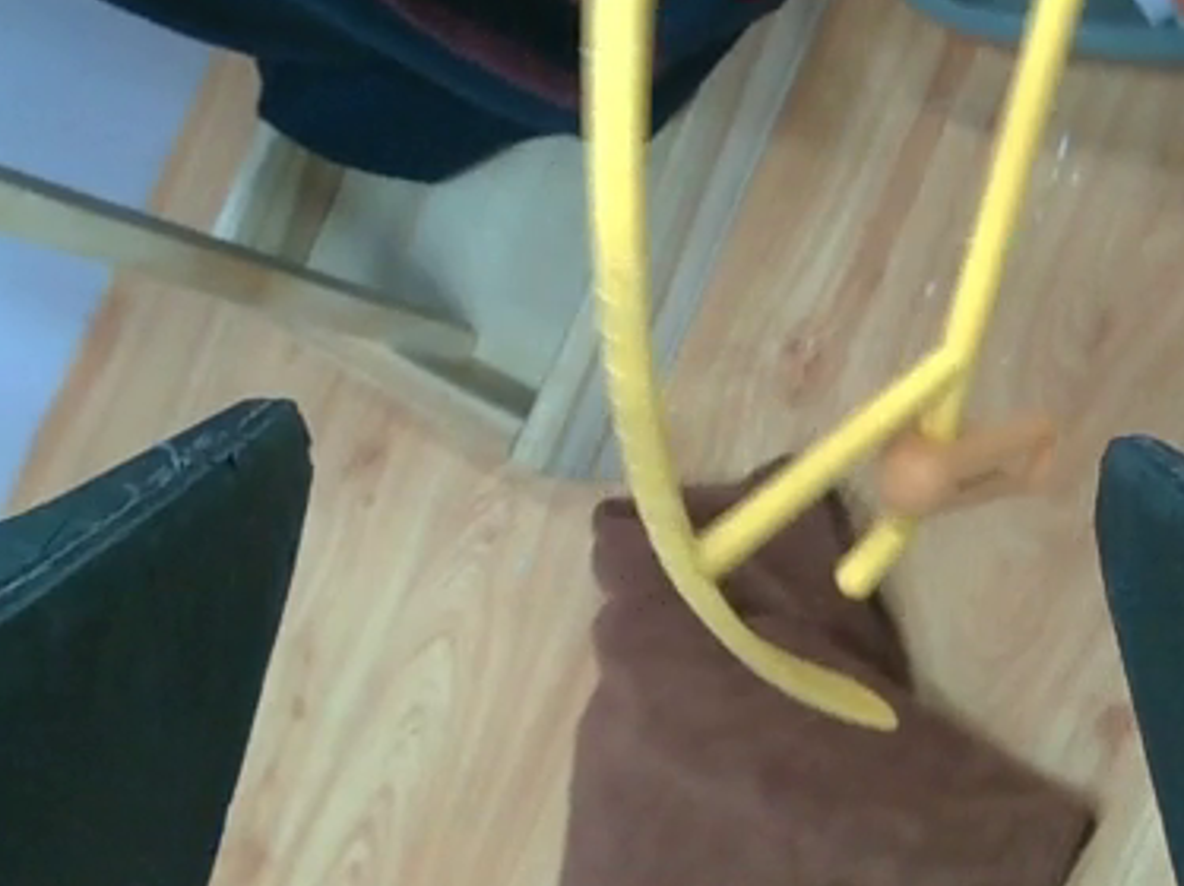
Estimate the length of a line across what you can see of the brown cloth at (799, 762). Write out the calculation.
Real size ≈ 15.3 cm
Edge pixels: (576, 760), (1026, 766)
Size in the image = sqrt((1026 - 576)^2 + (766 - 760)^2) = 450 px
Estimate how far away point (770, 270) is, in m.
0.544
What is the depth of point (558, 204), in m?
0.603
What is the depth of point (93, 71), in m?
0.732
